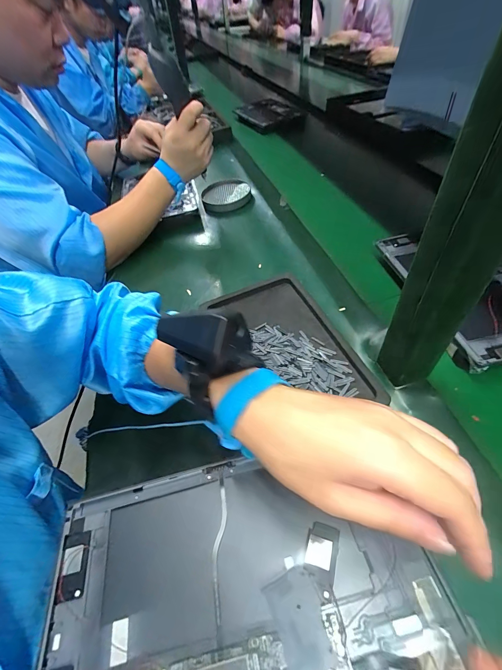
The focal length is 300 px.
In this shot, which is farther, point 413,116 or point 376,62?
point 376,62

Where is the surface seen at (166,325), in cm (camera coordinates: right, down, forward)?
(-5.9, -0.6, 21.1)

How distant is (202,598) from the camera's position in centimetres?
20.2

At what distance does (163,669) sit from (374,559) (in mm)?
144

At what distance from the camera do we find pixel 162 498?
246 mm

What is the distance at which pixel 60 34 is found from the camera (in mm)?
501

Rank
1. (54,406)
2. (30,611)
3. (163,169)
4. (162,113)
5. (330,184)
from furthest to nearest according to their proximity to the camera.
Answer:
(162,113)
(330,184)
(163,169)
(54,406)
(30,611)

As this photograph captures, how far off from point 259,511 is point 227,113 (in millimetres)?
1257

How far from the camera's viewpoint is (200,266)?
0.63 m

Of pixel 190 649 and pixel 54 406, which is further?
pixel 54 406

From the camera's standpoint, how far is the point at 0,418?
21.9cm

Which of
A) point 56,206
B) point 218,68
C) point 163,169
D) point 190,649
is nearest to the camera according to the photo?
point 190,649

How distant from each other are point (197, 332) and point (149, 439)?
0.21 meters

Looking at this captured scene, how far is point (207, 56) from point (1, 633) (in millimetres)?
2504

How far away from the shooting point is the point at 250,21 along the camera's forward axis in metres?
2.07

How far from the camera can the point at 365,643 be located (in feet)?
0.58

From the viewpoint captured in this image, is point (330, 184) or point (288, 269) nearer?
point (288, 269)

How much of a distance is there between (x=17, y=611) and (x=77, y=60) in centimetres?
147.3

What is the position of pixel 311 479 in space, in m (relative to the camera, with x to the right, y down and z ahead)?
(0.032, 0.076, 0.160)

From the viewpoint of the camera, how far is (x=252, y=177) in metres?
0.78

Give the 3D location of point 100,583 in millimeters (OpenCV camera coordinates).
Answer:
(-106, 176, 215)

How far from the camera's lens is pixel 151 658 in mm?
184

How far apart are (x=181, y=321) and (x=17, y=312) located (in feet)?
0.46
